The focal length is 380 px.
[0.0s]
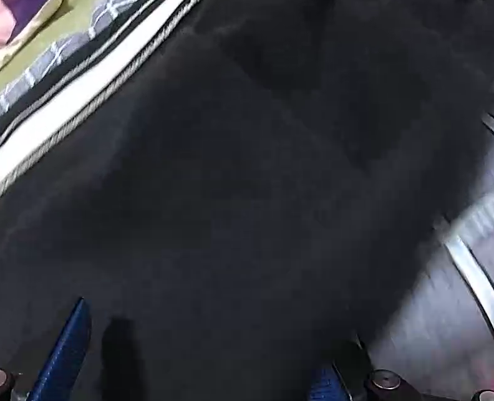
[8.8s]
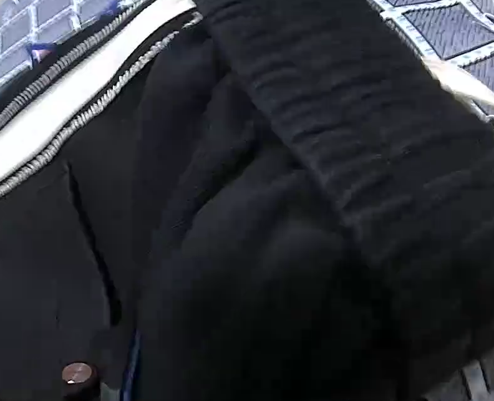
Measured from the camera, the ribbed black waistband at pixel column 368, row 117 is 0.076 meters away.
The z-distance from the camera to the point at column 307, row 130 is 0.075 meters.
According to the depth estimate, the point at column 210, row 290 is 0.079 meters from the camera.
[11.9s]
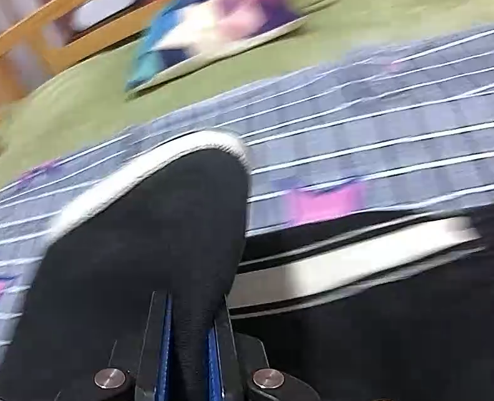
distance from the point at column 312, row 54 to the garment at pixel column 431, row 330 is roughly 0.481 meters
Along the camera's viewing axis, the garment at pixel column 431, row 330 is 0.191 meters out.
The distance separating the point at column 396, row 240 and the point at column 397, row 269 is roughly 0.022 meters.
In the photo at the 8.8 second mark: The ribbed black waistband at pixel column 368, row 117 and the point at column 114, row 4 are 0.228 meters apart.
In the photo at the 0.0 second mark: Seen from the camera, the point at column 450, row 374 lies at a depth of 0.083 meters.
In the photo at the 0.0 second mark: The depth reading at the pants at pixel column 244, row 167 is 0.130 meters.
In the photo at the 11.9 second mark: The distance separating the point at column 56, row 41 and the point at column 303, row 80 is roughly 0.919 meters.
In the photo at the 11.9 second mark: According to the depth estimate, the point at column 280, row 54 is 0.609 meters from the camera.
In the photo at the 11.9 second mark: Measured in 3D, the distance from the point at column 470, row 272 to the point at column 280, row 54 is 0.500 meters.
